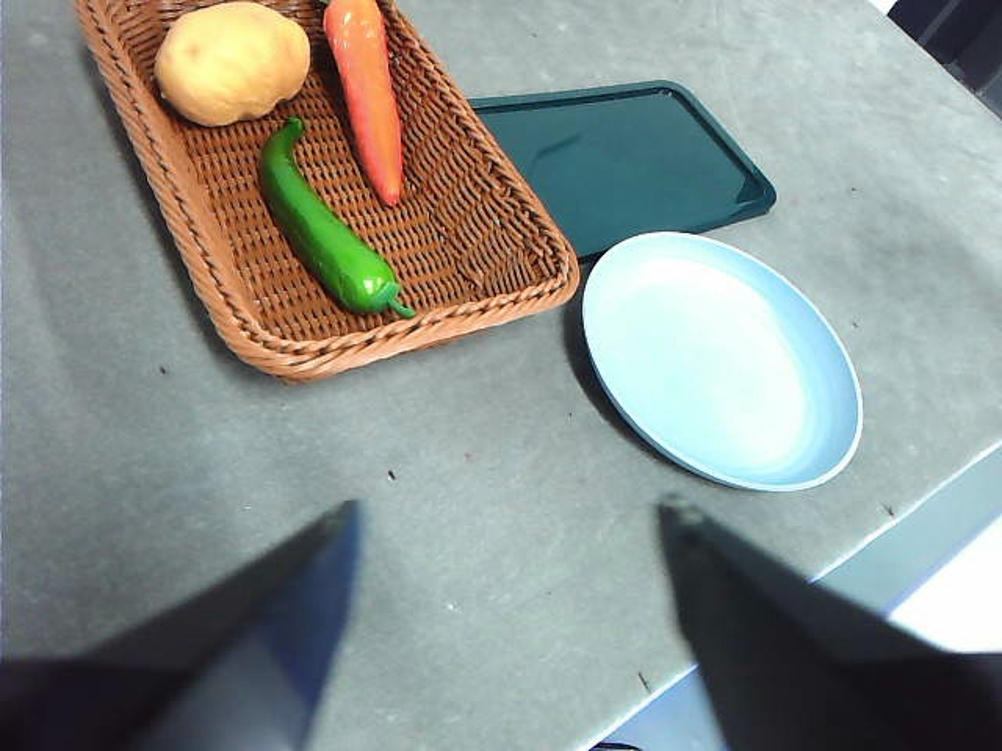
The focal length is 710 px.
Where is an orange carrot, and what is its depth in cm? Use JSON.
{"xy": [368, 93], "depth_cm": 44.0}
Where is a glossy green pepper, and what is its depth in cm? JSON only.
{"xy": [321, 232], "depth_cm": 37.8}
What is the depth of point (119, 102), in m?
0.351
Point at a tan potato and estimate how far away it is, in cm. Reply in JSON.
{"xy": [232, 61], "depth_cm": 39.7}
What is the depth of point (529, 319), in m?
0.448
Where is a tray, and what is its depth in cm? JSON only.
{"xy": [619, 157], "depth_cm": 57.0}
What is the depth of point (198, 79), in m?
0.392
